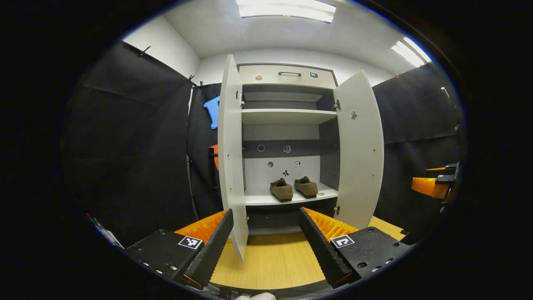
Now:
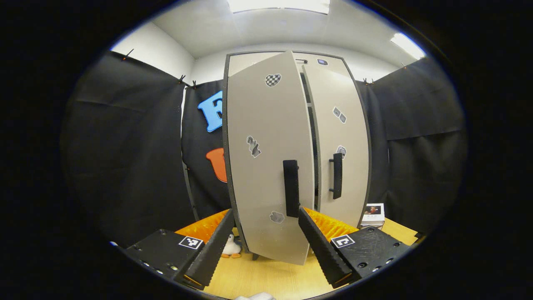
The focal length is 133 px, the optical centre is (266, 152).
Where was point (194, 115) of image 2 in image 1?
[199, 113]
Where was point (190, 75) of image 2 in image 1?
[196, 74]
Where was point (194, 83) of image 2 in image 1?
[201, 83]
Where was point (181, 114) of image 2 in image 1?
[188, 111]
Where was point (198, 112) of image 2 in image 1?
[203, 110]
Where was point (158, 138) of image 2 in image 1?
[167, 131]
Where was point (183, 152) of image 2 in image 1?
[187, 145]
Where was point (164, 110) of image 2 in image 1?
[174, 106]
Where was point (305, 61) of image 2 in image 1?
[301, 76]
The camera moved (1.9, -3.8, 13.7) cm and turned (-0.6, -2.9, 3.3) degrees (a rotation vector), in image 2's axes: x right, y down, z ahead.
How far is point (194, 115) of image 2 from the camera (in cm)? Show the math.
In image 1: (199, 113)
Lens distortion: too large to triangulate
Estimated depth ≈ 95.7 cm
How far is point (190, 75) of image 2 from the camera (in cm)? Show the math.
In image 1: (196, 74)
Lens distortion: too large to triangulate
Estimated depth ≈ 129.3 cm
